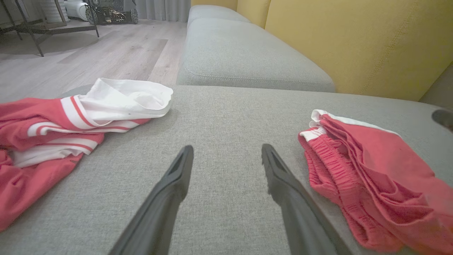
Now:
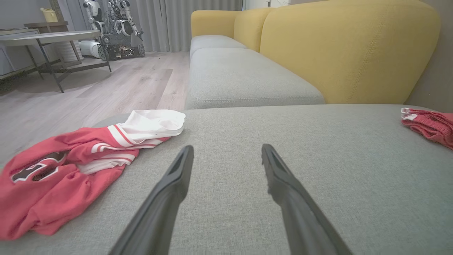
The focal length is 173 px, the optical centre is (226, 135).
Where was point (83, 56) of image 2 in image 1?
[69, 18]
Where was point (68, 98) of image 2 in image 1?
[48, 63]
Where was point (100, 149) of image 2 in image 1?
[41, 132]
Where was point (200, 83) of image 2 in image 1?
[197, 55]
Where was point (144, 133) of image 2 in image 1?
[112, 112]
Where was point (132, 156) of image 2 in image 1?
[93, 143]
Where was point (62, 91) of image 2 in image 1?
[42, 55]
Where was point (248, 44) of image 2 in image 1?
[253, 19]
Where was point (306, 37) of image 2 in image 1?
[321, 14]
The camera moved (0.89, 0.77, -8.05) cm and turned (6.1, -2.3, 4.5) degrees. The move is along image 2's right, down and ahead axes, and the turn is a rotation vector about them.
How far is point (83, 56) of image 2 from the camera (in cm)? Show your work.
In image 1: (69, 18)
Lens distortion: too large to triangulate
Depth ≈ 278.3 cm
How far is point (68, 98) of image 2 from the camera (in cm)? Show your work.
In image 1: (48, 63)
Lens distortion: too large to triangulate
Depth ≈ 141.2 cm
